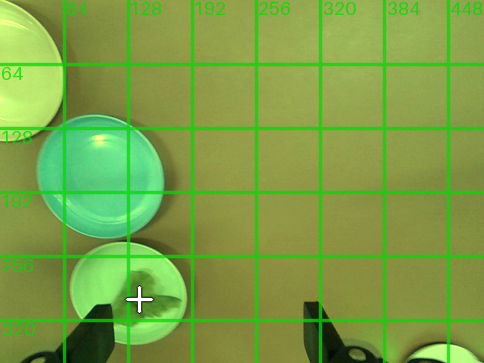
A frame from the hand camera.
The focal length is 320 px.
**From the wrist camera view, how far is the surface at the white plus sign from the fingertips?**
43.7 centimeters

